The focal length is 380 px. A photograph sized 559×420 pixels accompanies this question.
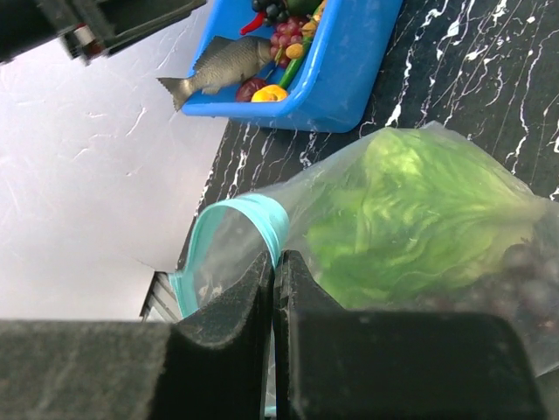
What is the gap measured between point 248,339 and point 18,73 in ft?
2.18

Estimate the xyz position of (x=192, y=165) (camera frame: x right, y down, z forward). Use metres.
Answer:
(-0.173, -0.088, 0.767)

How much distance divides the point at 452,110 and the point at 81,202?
59.6cm

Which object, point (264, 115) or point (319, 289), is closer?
point (319, 289)

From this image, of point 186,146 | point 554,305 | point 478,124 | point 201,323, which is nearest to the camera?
point 201,323

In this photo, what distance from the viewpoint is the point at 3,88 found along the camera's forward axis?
1.861 feet

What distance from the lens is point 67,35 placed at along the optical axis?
0.24 metres

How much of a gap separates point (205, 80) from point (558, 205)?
491 mm

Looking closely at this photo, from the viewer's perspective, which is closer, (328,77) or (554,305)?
(554,305)

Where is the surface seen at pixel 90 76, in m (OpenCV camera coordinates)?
(-0.305, -0.216, 0.626)

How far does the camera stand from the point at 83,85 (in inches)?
24.56

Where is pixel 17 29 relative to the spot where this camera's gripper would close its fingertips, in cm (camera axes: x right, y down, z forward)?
(-16.0, -13.0, 9.1)

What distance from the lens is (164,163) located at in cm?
73.3

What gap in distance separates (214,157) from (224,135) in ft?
0.16

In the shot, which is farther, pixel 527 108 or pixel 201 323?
pixel 527 108

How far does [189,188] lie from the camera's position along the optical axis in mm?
776

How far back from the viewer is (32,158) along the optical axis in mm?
608

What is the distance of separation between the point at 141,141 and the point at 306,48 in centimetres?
34.1

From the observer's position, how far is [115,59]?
640 millimetres

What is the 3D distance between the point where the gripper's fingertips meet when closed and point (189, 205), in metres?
0.66

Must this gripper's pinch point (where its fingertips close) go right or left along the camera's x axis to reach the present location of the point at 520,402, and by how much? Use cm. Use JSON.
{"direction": "right", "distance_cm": 2.0}

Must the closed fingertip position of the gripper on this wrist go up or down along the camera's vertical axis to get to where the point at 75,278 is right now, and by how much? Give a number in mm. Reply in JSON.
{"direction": "down", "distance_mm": 104}

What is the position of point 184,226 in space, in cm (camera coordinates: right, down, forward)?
(-19.4, 3.3, 78.8)

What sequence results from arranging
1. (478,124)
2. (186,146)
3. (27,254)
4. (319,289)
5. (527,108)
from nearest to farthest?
(319,289)
(527,108)
(478,124)
(27,254)
(186,146)

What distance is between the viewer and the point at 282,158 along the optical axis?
0.58m

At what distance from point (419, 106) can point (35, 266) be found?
64.4cm

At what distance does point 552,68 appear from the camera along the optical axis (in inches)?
12.64
